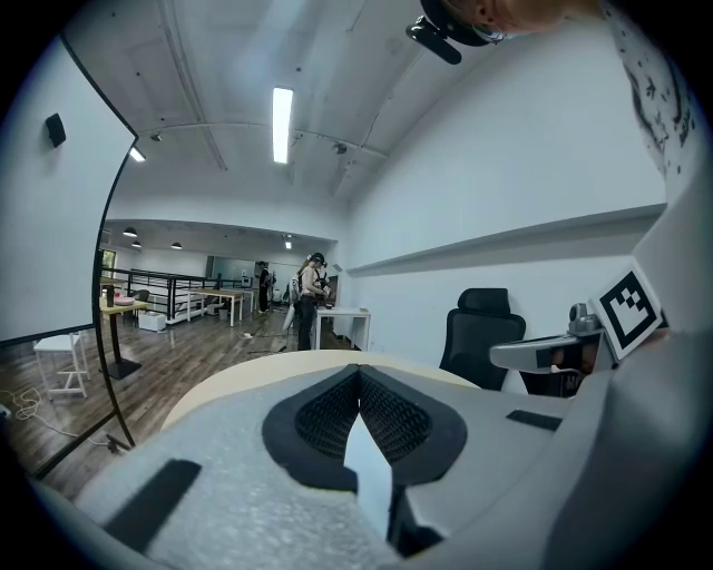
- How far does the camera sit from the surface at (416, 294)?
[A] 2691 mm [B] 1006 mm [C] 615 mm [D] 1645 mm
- D
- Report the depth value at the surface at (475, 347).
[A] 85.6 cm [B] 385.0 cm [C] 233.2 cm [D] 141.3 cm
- A
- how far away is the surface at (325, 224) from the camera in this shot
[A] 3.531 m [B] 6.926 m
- A
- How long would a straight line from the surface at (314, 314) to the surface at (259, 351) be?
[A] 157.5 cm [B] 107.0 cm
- B
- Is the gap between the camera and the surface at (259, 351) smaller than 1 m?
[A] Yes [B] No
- B
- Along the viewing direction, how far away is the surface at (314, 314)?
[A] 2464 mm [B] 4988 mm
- A
